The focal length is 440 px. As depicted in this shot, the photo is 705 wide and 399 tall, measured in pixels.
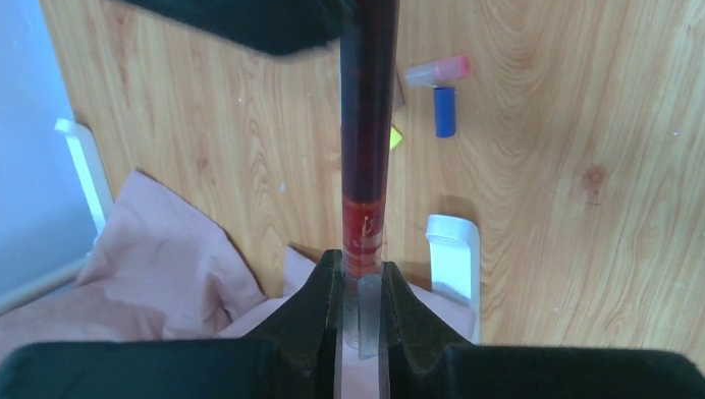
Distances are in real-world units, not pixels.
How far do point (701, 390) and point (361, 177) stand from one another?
0.213ft

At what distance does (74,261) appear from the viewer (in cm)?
58.3

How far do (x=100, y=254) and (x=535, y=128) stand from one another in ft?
1.749

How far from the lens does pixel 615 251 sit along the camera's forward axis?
0.823ft

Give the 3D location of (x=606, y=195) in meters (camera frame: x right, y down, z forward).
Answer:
(0.143, -0.002, 0.243)

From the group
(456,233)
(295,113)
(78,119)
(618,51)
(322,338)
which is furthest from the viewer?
(78,119)

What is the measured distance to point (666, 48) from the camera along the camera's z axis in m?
0.204

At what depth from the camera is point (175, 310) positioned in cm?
50.4

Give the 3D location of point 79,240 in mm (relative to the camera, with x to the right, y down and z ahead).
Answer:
(-380, 58, 617)

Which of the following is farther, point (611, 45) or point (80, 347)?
point (611, 45)

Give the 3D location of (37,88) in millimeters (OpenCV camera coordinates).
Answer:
(-383, -135, 541)

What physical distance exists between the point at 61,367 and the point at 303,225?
1.189ft

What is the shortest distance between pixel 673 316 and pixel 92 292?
0.591 m

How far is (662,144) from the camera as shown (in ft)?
0.717

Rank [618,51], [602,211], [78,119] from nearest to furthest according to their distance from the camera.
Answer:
1. [618,51]
2. [602,211]
3. [78,119]

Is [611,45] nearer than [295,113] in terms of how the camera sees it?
Yes

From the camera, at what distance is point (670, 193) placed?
0.224 m

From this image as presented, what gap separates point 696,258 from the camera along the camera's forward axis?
228mm

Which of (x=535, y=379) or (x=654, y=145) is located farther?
(x=654, y=145)

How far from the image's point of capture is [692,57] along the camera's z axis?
200 mm

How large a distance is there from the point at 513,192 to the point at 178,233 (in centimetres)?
38.8

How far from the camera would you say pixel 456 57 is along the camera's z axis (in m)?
0.258

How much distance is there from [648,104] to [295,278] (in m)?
0.296
